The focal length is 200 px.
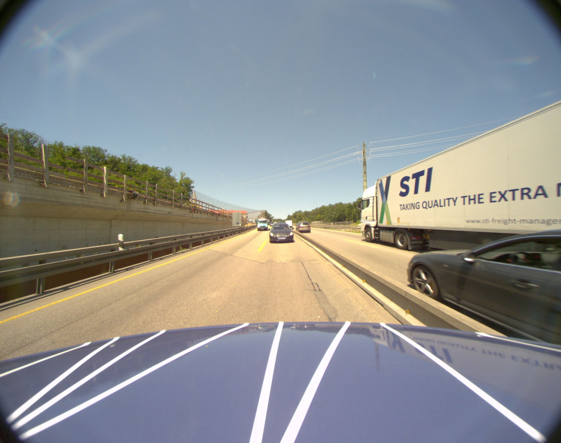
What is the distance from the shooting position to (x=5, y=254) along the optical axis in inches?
302

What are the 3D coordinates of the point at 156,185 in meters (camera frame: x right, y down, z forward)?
(-9.76, -2.99, 15.39)

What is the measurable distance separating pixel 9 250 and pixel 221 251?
8307 mm

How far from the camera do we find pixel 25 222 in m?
8.28

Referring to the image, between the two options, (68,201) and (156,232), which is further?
(156,232)

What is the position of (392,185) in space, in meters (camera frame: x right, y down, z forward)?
(5.80, -2.01, 10.29)

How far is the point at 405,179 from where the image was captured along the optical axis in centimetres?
928

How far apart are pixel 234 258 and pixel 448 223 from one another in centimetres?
861

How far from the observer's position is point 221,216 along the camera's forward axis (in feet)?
116

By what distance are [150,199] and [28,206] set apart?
293 inches

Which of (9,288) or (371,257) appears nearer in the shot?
(9,288)

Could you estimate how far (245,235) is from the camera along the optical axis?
25.4m

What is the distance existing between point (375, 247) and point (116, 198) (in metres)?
15.9

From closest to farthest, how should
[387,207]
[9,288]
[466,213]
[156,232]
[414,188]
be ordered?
1. [9,288]
2. [466,213]
3. [414,188]
4. [387,207]
5. [156,232]

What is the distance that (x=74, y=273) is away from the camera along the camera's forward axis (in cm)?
523

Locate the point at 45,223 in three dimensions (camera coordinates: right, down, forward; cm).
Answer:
(-1075, 0, 898)

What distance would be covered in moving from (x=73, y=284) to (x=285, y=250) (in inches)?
346

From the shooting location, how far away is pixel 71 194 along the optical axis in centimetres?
914

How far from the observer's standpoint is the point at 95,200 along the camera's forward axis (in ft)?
34.0

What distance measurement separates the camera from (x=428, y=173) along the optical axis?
7.77 metres

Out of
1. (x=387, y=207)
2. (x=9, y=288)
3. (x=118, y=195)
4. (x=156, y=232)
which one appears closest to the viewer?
(x=9, y=288)

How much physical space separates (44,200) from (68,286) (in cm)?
487

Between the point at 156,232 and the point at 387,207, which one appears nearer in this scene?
the point at 387,207
